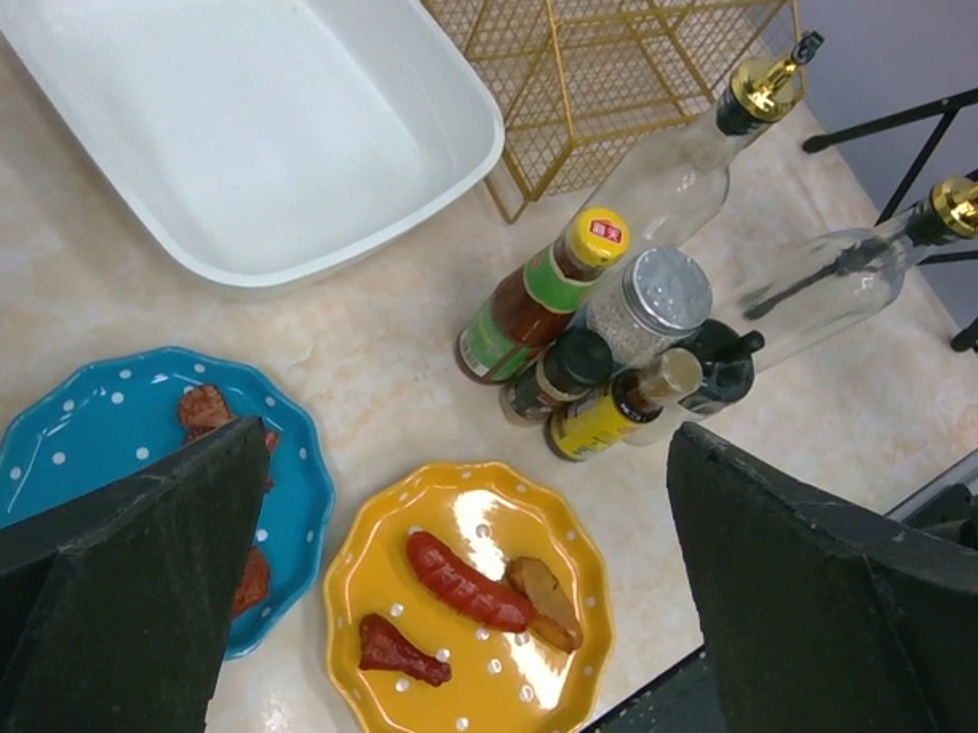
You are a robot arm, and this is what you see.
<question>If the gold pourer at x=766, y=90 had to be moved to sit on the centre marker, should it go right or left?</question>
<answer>left</answer>
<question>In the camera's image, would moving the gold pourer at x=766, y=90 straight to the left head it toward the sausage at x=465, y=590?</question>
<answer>yes</answer>
